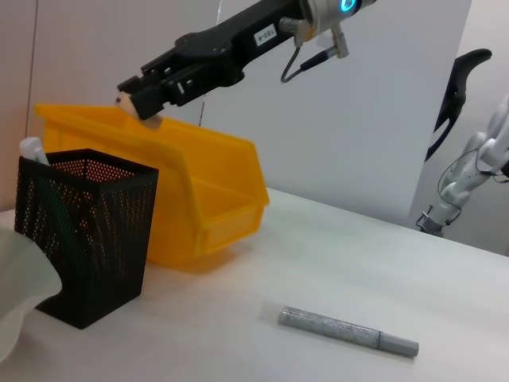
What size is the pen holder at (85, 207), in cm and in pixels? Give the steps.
Physical size ≈ 13.8 cm
Edge pixels: (66, 321), (91, 149)
Size in the image = √((91 − 66)² + (321 − 149)²) = 174 px
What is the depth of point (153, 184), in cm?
37.8
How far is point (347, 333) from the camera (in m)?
0.400
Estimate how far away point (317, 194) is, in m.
0.862
